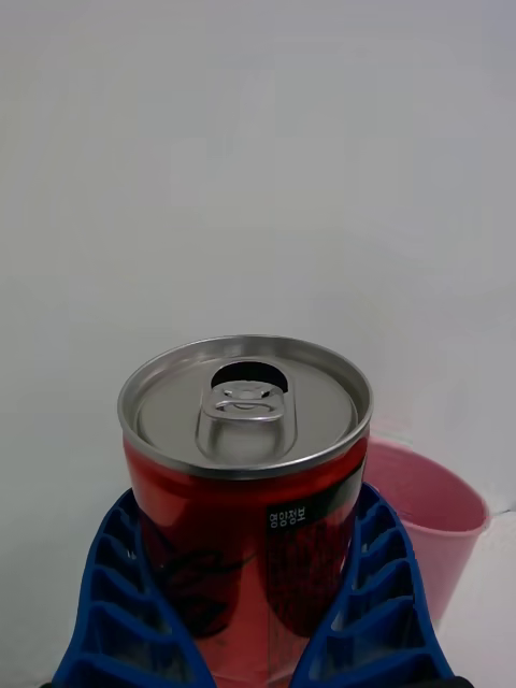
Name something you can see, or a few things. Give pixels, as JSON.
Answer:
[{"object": "aluminum can", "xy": [244, 505]}]

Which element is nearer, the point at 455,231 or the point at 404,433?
the point at 455,231

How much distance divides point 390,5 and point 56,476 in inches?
18.54

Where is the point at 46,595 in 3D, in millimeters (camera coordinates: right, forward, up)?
(-173, 346, -206)

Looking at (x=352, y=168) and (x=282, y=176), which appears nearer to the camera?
(x=282, y=176)

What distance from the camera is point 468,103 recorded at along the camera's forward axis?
43.8 cm

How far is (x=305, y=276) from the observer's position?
39.1cm

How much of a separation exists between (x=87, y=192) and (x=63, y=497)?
8.98 inches

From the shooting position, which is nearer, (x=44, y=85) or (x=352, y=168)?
(x=44, y=85)

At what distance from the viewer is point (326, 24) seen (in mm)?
328

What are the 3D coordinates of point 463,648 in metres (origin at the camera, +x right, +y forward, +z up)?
(0.256, 0.517, -0.373)

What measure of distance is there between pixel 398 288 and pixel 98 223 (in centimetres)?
32.0

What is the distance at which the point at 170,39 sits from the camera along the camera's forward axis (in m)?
0.273

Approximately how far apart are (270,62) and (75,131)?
15.5 centimetres

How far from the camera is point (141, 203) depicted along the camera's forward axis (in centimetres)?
29.4

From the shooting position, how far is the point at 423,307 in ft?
1.636

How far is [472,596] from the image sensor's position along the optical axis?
1.996ft

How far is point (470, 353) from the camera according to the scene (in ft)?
1.919
